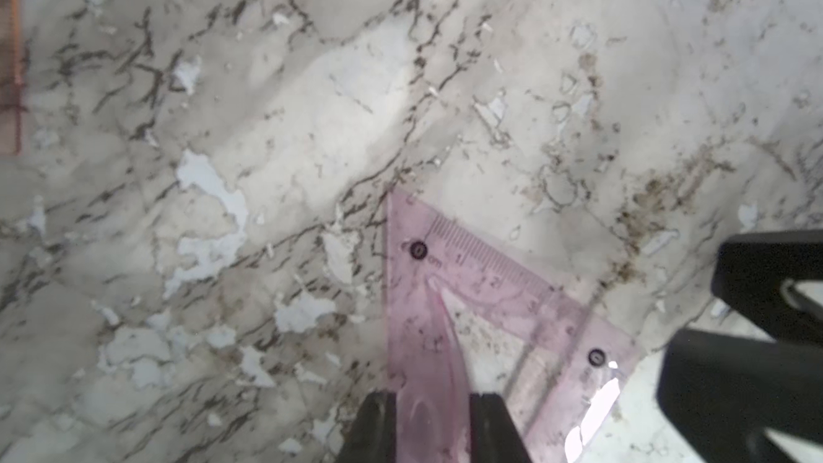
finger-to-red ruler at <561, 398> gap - 3.7 cm
